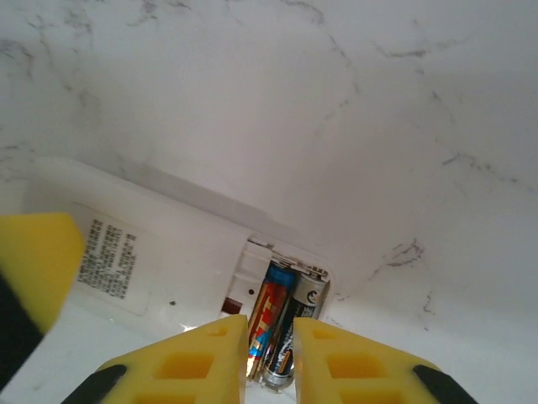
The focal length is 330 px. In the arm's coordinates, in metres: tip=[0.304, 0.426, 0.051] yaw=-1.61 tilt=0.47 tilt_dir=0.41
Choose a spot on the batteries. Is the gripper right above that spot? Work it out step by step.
Batteries: pixel (267, 308)
Where the gripper would land: (285, 307)
Offset right in the image: about -0.006 m
Offset up in the image: about 0.000 m
Image right, in the arm's axes = (cos(yaw), sin(yaw)) = (cos(-1.61), sin(-1.61)) = (-0.039, -0.999)
Image up, in the arm's axes = (-sin(yaw), cos(yaw)) = (0.999, -0.039)
Move = offset right * image right + offset up * image up = -0.006 * (-0.039, -0.999) + 0.000 * (0.999, -0.039) = (0.000, 0.006) m
New position = tip + move = (0.304, 0.426) + (0.000, 0.006) = (0.304, 0.432) m
Distance to move = sqrt(0.000^2 + 0.006^2) = 0.006 m
Lined up (within 0.02 m)? 0.006 < 0.02, so yes
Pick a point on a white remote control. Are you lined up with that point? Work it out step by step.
White remote control: pixel (168, 244)
Where the gripper would land: (285, 307)
Offset right in the image: about -0.042 m
Offset up in the image: about 0.021 m
Image right, in the arm's axes = (cos(yaw), sin(yaw)) = (cos(-1.61), sin(-1.61)) = (-0.039, -0.999)
Image up, in the arm's axes = (-sin(yaw), cos(yaw)) = (0.999, -0.039)
Move = offset right * image right + offset up * image up = -0.042 * (-0.039, -0.999) + 0.021 * (0.999, -0.039) = (0.023, 0.041) m
New position = tip + move = (0.304, 0.426) + (0.023, 0.041) = (0.327, 0.467) m
Distance to move = sqrt(0.023^2 + 0.041^2) = 0.047 m
Lined up (within 0.02 m)? 0.047 >= 0.02, so no
